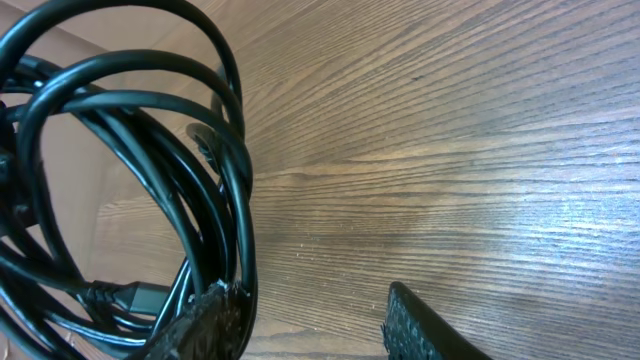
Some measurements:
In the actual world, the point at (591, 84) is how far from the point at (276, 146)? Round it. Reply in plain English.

The real-world distance between the point at (591, 84) and the point at (276, 146) is approximately 12 in.

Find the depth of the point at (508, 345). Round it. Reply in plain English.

The depth of the point at (508, 345) is 8 in.

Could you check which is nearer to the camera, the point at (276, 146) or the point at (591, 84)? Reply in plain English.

In the comparison between the point at (276, 146) and the point at (591, 84), the closer to the camera is the point at (591, 84).

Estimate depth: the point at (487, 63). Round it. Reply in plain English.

The picture puts the point at (487, 63) at a depth of 10 in.

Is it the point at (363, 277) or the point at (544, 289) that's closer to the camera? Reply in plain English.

Between the point at (363, 277) and the point at (544, 289), the lens is nearest to the point at (544, 289).

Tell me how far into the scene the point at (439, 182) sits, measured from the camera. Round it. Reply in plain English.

The camera sees the point at (439, 182) at a depth of 10 in.

